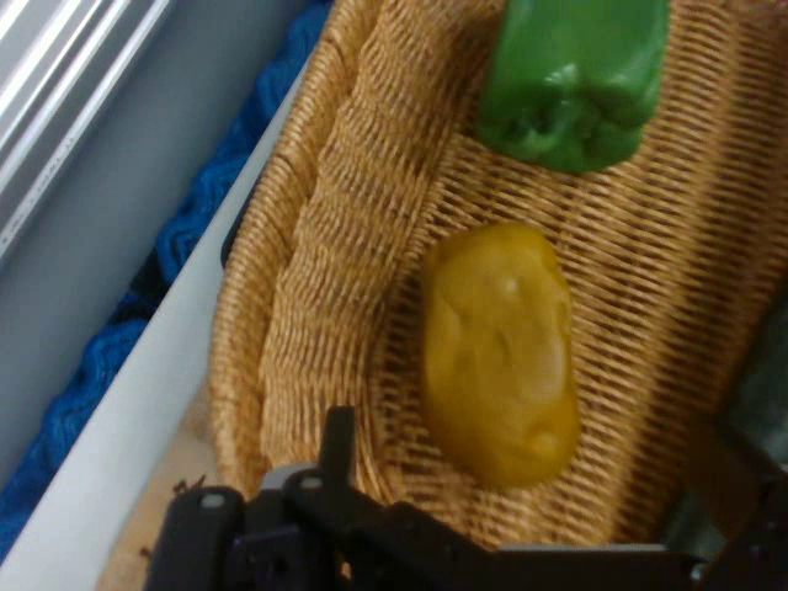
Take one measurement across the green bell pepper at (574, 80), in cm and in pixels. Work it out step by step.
Physical size ≈ 6.1 cm
Endpoints: (489, 68), (659, 92)
Size in the image = sqrt((659 - 489)^2 + (92 - 68)^2) = 172 px
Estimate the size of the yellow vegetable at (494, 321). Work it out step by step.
Physical size ≈ 9.3 cm
Endpoints: (488, 225), (505, 490)
Size in the image = sqrt((505 - 488)^2 + (490 - 225)^2) = 266 px
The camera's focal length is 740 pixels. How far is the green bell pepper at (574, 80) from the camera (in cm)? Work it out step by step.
Distance = focal length * physical size / size in the image = 740 * 6.1 / 172 = 26.2 cm
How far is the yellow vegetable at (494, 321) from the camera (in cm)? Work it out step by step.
Distance = focal length * physical size / size in the image = 740 * 9.3 / 266 = 25.9 cm
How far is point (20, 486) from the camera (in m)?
0.55
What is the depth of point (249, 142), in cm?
62.4
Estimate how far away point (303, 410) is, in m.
0.27
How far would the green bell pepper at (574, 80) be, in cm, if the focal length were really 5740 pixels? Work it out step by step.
Distance = focal length * physical size / size in the image = 5740 * 6.1 / 172 = 203.6 cm
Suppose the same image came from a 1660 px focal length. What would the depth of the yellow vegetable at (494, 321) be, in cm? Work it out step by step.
Distance = focal length * physical size / size in the image = 1660 * 9.3 / 266 = 58.0 cm
